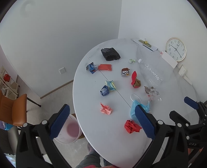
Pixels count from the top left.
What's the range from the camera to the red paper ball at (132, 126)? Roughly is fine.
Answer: Roughly 25 cm
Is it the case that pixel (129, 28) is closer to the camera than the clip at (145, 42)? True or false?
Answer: False
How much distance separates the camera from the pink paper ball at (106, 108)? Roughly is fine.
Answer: Roughly 34 cm
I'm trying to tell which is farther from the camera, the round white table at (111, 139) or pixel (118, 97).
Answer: Pixel (118, 97)
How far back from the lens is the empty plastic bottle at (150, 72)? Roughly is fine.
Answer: Roughly 46 cm
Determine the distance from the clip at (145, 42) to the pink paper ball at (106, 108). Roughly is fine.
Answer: Roughly 90 cm
